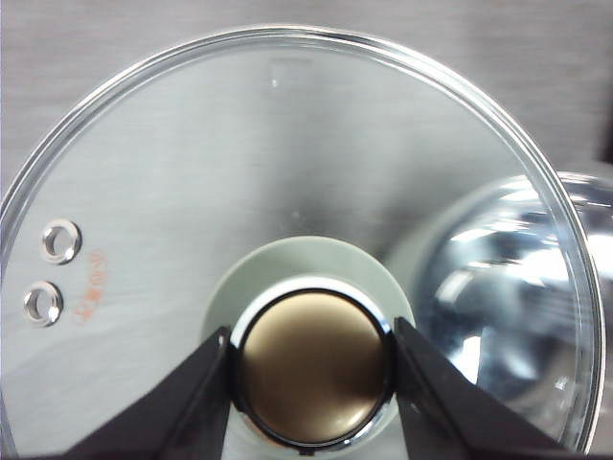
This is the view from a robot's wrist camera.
I'm wondering how far the surface at <116, 34> is from the surface at <483, 338>. Answer in centimetres. Answer in JSON. Answer: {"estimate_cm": 50.2}
If I'm looking through this camera, how far away is the surface at <580, 41>? Answer in centimetres. Answer in JSON. Answer: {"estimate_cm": 52.2}
Is the surface at <320, 259> or the surface at <483, 338> the nearer one? Answer in JSON. Answer: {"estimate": "surface at <320, 259>"}
Estimate how far from the lens the surface at <22, 40> is. Answer in centimetres. Answer in JSON. Answer: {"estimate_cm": 47.8}
the surface at <291, 255> further than 20 cm from cam
Answer in JSON. Answer: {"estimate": false}
Tell me the distance from the camera to the surface at <279, 231>. Answer in centimetres. Answer in JSON. Answer: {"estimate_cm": 42.9}
